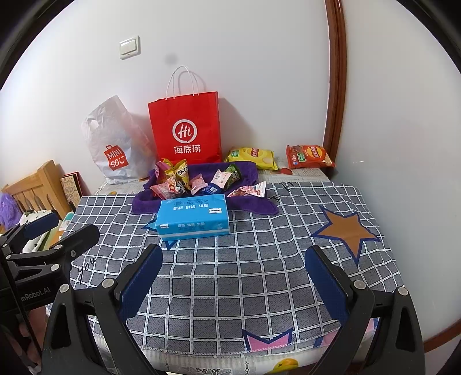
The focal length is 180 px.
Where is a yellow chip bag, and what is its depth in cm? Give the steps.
Position in the image: (263, 158)
Opposite edges: (228, 154), (275, 161)
Span in the image = sqrt((275 - 228)**2 + (161 - 154)**2) = 48 px
Real span ~ 16.9 cm
Distance from the camera = focal length * real span / span in the image = 180 * 16.9 / 48 = 63.4 cm
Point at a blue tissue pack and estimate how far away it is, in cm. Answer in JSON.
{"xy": [191, 216], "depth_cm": 35.7}
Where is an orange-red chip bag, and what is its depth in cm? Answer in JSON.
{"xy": [301, 156], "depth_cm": 63.9}
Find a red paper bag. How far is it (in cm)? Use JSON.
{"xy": [184, 123], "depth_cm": 52.9}
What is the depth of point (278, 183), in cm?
53.1
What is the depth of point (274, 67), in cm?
52.0
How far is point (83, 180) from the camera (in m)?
0.722
